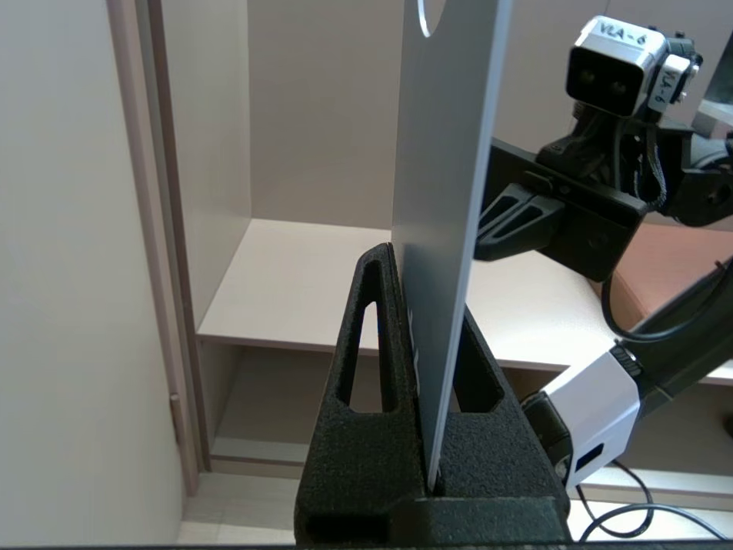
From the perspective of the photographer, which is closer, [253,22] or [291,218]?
[253,22]

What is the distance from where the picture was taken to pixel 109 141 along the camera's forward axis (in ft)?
2.000

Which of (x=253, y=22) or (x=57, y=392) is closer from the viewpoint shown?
(x=57, y=392)

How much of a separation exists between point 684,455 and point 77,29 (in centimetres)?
144.3

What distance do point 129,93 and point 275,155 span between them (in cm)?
60.8

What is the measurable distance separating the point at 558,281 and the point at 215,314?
80.2 cm

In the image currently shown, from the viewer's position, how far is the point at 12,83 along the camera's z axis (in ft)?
1.430

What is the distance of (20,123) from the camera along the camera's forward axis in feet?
1.472

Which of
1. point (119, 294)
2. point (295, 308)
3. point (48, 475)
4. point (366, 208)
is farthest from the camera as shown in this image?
point (366, 208)

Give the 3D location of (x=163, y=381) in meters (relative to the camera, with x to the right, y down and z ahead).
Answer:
(-0.353, 0.186, 0.858)

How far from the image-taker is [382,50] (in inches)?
43.63

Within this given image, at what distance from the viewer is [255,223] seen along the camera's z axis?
129.2 cm

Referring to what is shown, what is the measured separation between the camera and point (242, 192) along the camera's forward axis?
1.192m

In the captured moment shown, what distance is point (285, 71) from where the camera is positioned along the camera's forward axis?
112.8 cm

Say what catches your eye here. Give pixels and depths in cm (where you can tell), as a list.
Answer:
- sign (444, 153)
- low shelf (291, 283): 109.3 cm

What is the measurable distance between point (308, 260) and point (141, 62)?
60.9cm

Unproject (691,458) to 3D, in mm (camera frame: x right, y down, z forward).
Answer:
(774, 438, 1200)

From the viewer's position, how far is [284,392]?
130.6 cm
